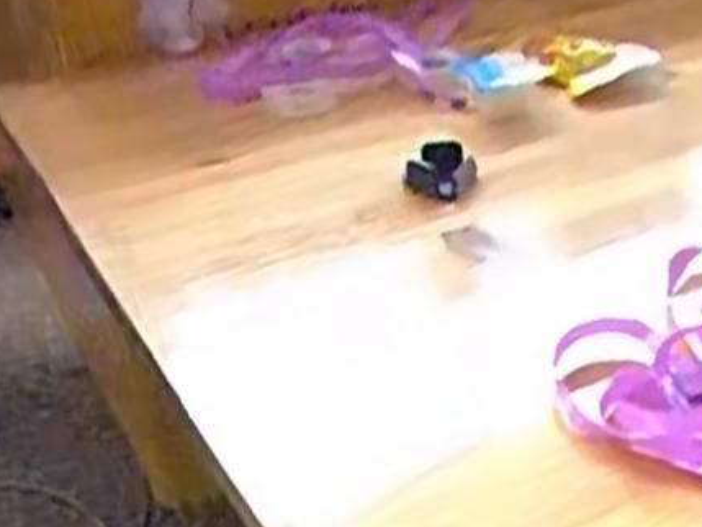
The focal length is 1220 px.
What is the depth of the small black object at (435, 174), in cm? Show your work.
Opposite edges: (404, 171), (477, 171)
Physical span: about 3.8 cm
Span in pixels = 477 - 404 = 73 px
Distance = focal length * physical span / span in pixels = 1220 * 3.8 / 73 = 63.5 cm
